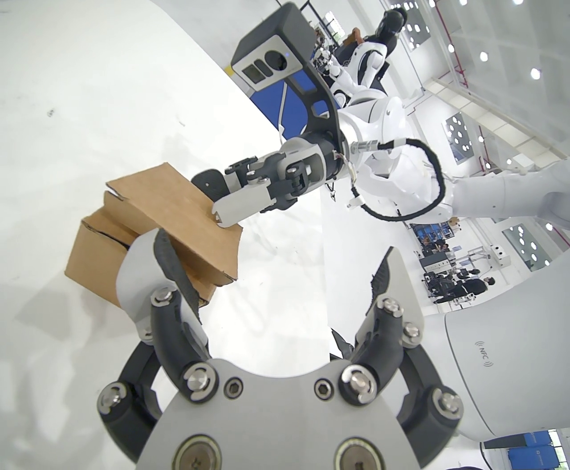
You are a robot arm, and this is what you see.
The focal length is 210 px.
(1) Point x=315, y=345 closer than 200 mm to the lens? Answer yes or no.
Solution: no
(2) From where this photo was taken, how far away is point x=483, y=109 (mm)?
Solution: 5583 mm
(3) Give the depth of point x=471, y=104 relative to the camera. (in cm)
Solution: 571.4 cm
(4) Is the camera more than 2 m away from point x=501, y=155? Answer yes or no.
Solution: yes
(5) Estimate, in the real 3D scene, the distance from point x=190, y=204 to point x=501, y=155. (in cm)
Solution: 915.4 cm
